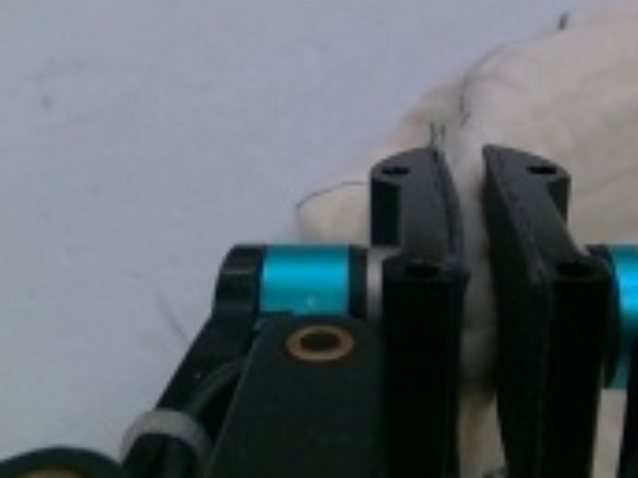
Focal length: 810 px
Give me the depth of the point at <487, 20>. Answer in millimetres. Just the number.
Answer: 172
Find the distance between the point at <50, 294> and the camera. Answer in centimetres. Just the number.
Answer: 14.4
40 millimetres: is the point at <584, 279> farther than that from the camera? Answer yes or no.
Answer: Yes
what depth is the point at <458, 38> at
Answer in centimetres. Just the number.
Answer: 17.0
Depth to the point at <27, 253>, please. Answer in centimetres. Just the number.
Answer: 15.0
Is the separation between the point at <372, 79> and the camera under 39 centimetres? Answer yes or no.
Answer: Yes
